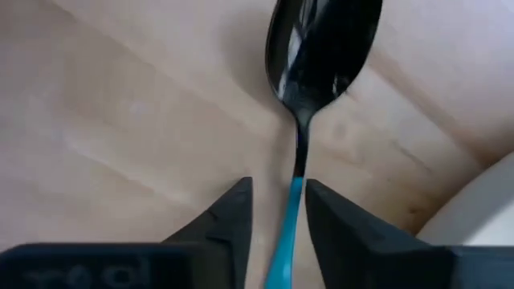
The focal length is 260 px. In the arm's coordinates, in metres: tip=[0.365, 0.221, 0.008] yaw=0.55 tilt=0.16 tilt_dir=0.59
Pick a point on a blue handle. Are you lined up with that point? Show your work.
Blue handle: at (291, 225)
Spot straight below the gripper: (280, 188)
Offset right in the image ≈ 0.005 m
Offset up in the image ≈ -0.018 m
Image right, in the arm's axes = (cos(yaw), sin(yaw)) = (cos(0.55), sin(0.55)) = (0.853, 0.523)
Image up, in the arm's axes = (-sin(yaw), cos(yaw)) = (-0.523, 0.853)
Move = offset right * image right + offset up * image up = 0.005 * (0.853, 0.523) + (-0.018) * (-0.523, 0.853) = (0.014, -0.013) m
Target = tip + move = (0.365, 0.221) + (0.014, -0.013) = (0.379, 0.208) m
Distance to move = sqrt(0.014^2 + (-0.013)^2) = 0.019 m
Lined up (within 0.02 m)? 0.019 < 0.02, so yes
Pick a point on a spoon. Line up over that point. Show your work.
Spoon: at (319, 55)
Spot straight below the gripper: (280, 188)
Offset right in the image ≈ 0.008 m
Offset up in the image ≈ 0.054 m
Image right, in the arm's axes = (cos(yaw), sin(yaw)) = (cos(0.55), sin(0.55)) = (0.853, 0.523)
Image up, in the arm's axes = (-sin(yaw), cos(yaw)) = (-0.523, 0.853)
Move = offset right * image right + offset up * image up = 0.008 * (0.853, 0.523) + 0.054 * (-0.523, 0.853) = (-0.021, 0.050) m
Target = tip + move = (0.365, 0.221) + (-0.021, 0.050) = (0.344, 0.271) m
Distance to move = sqrt((-0.021)^2 + 0.050^2) = 0.054 m
Lined up to begin with (within 0.02 m)? 0.054 >= 0.02, so no
